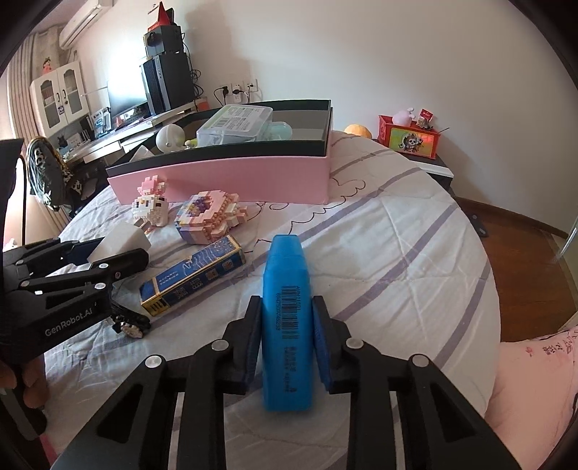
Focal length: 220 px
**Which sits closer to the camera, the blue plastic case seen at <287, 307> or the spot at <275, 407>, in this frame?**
spot at <275, 407>

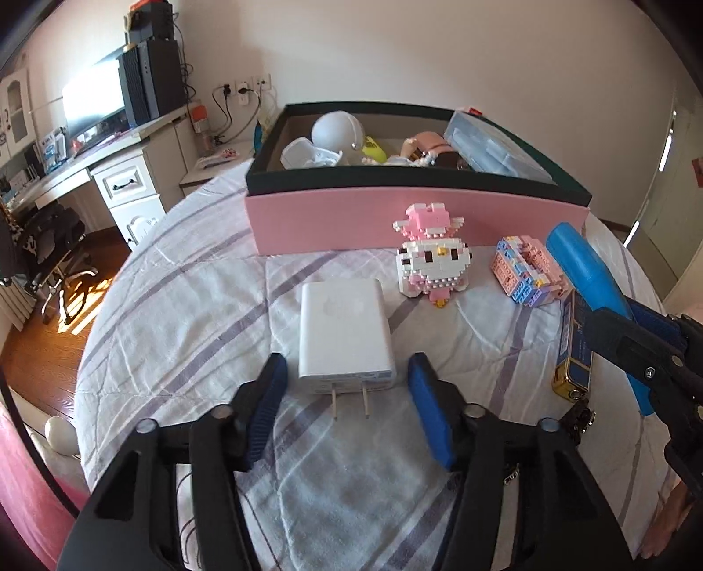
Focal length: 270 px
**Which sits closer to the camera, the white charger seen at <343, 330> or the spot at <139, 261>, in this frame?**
white charger seen at <343, 330>

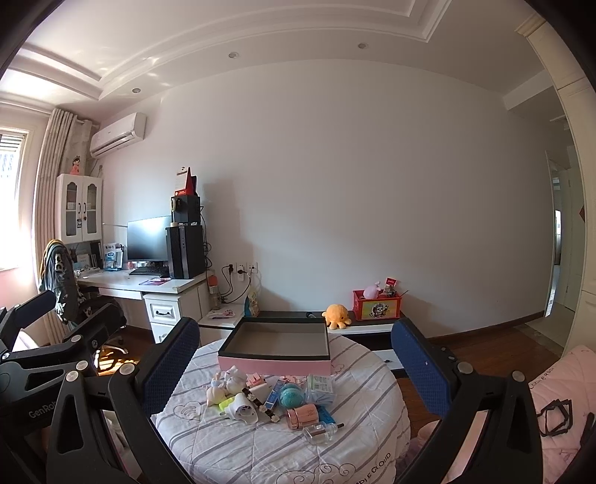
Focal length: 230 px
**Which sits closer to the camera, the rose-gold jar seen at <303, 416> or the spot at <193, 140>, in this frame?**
rose-gold jar seen at <303, 416>

